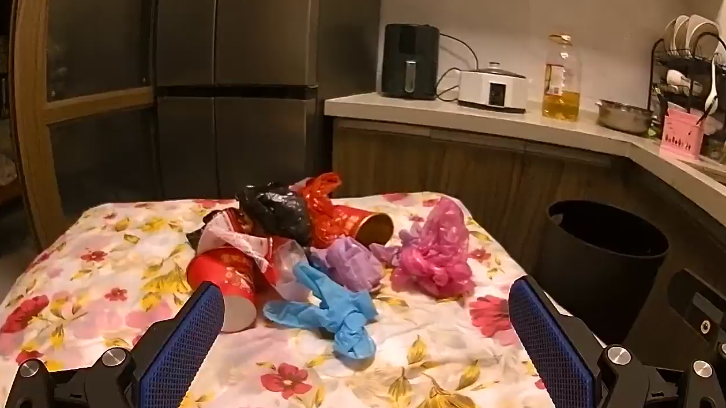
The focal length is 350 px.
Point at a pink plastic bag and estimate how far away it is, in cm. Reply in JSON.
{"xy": [437, 249], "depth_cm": 40.2}
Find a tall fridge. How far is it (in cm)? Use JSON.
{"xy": [255, 4], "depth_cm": 94.9}
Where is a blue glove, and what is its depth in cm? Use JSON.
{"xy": [333, 314], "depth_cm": 32.9}
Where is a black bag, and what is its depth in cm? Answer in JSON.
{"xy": [275, 208], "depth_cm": 41.3}
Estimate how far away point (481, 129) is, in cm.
98.8
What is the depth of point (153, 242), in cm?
45.8
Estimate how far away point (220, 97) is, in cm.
108.7
